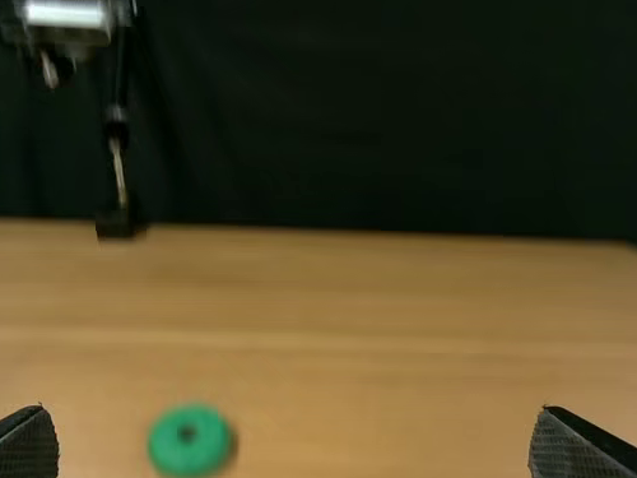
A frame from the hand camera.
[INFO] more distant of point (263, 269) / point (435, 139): Point (435, 139).
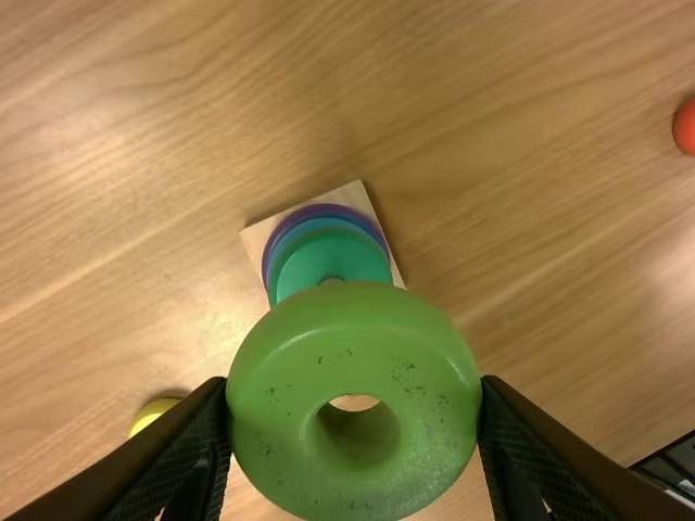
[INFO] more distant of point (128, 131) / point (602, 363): Point (602, 363).
